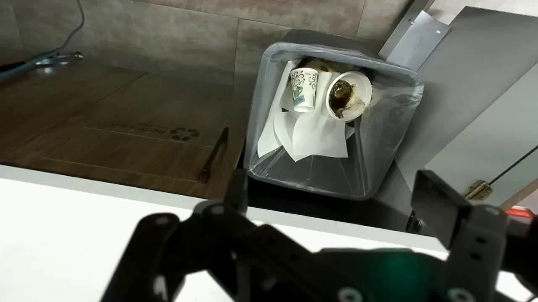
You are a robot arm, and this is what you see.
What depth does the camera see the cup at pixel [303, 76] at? 82.2 cm
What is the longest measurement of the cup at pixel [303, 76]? 12.3 cm
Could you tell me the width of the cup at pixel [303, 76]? 6.5 cm
